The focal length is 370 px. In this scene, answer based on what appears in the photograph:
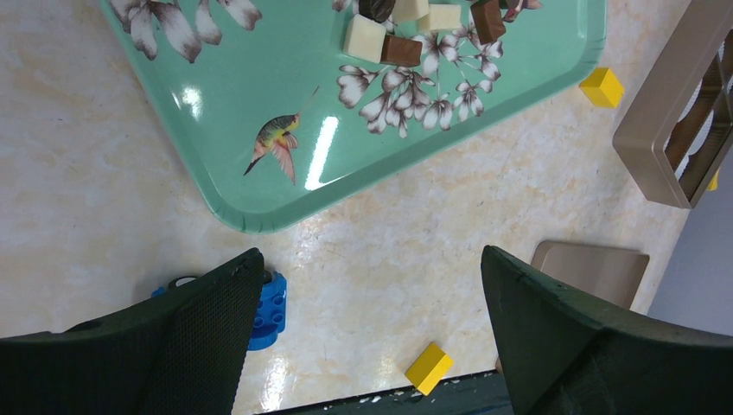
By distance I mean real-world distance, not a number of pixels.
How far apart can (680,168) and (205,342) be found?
0.734 m

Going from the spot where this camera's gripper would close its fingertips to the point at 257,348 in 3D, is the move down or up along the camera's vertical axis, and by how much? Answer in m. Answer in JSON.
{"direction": "down", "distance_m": 0.090}

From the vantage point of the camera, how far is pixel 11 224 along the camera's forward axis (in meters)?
0.216

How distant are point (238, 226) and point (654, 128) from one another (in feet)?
1.695

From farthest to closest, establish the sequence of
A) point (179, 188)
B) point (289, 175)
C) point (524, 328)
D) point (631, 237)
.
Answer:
point (631, 237), point (289, 175), point (179, 188), point (524, 328)

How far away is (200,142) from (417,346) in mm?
319

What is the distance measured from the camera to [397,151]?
333mm

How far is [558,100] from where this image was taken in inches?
16.95

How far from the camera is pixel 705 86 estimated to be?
0.536 meters

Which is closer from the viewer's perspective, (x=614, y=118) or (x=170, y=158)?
(x=170, y=158)

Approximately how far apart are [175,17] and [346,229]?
19.9 centimetres

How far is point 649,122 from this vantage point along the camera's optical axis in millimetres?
483

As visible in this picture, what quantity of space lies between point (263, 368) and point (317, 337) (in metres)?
0.054

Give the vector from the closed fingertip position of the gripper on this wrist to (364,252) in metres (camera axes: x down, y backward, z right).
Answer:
(0.022, -0.202, -0.008)

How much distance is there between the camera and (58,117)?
212mm

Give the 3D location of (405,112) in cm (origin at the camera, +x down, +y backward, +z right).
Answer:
(-8.2, -32.5, 2.9)

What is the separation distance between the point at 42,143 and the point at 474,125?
32.7 centimetres

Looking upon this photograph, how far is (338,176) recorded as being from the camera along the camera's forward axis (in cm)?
31.0

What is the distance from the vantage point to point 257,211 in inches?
11.20

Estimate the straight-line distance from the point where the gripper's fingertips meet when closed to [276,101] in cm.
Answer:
16.7

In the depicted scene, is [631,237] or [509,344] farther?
[631,237]

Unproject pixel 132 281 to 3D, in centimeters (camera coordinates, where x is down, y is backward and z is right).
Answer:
(5.1, -25.7, -16.7)

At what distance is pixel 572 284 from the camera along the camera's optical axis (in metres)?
0.568

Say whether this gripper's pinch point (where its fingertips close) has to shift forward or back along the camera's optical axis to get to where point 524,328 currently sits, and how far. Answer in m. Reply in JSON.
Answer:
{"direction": "back", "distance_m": 0.043}

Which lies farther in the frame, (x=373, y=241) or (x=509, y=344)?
(x=373, y=241)

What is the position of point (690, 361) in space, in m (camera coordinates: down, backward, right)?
(0.021, -0.051, 0.044)

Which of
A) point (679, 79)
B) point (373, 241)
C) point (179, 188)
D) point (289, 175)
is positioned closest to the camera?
point (179, 188)
